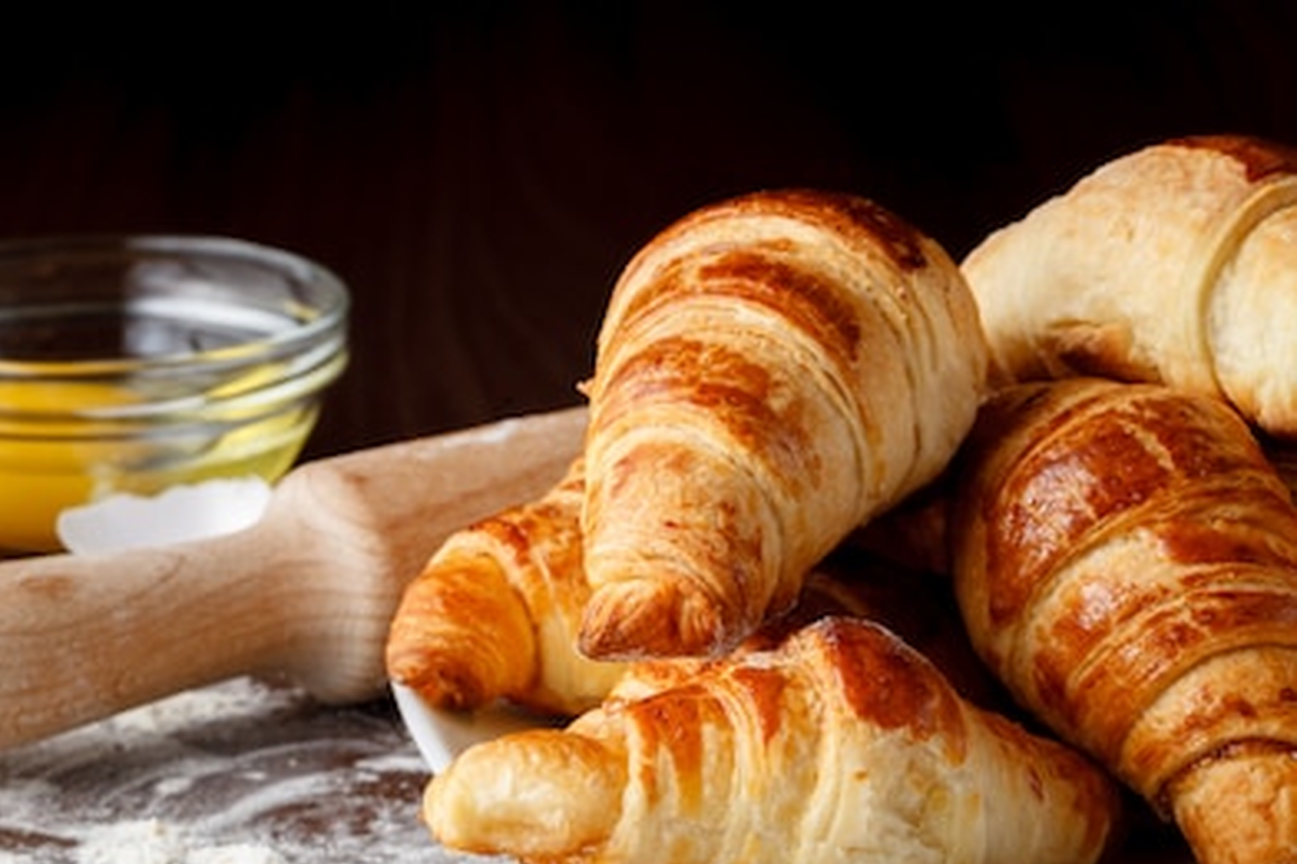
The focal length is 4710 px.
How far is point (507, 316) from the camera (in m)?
1.22
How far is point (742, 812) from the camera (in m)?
0.80
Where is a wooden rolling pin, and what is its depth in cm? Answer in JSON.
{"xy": [203, 594], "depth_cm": 93.0}
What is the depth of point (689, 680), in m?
0.82
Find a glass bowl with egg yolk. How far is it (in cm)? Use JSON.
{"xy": [94, 369], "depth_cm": 102.9}
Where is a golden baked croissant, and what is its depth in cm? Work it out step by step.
Location: (782, 782)
Endpoints: (431, 782), (1119, 796)
Apparent size = √((1119 − 431)² + (796 − 782)²) = 688 px
True size ≈ 11.7 cm
Depth = focal length × true size ÷ apparent size = 4710 × 11.7 ÷ 688 = 80.1 cm
